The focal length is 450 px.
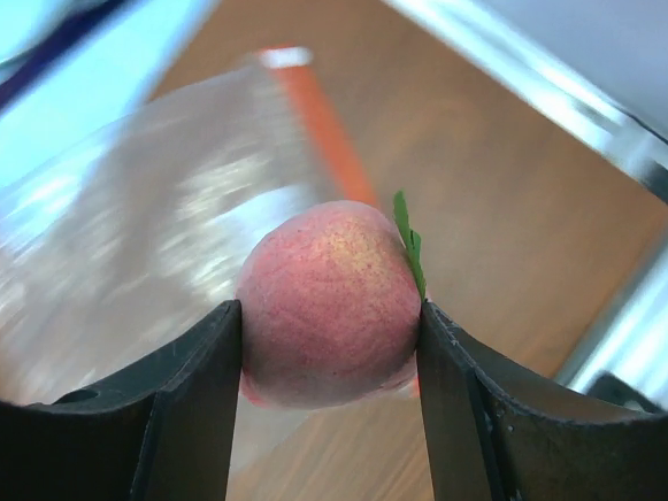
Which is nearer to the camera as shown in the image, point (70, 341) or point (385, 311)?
point (385, 311)

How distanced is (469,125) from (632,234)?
0.15 m

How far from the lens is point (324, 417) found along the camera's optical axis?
0.36m

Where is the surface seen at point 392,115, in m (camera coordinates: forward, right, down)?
(0.336, 0.043, -0.100)

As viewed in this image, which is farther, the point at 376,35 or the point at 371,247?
the point at 376,35

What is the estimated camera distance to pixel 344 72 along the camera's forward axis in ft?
1.09

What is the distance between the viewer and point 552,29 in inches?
13.17

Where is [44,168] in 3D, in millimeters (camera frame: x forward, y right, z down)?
(340, -219, -62)

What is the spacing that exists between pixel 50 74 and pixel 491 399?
38.4 cm

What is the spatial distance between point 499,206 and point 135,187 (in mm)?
276

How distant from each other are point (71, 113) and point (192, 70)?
0.316 feet

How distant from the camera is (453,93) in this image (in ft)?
1.10

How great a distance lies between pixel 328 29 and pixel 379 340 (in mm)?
277

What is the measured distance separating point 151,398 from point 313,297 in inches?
2.40

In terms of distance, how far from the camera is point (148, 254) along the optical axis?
0.35 metres

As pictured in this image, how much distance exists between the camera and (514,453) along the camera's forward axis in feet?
0.21

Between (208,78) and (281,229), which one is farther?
(208,78)

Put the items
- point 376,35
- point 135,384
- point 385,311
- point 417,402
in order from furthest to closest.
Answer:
point 417,402 → point 376,35 → point 385,311 → point 135,384

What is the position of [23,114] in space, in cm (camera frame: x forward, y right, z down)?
(33.6, -23.2, -10.2)

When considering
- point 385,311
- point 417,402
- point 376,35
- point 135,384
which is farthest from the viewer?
point 417,402

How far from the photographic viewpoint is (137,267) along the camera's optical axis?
1.137ft

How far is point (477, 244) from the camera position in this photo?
13.52 inches

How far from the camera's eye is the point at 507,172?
339 millimetres
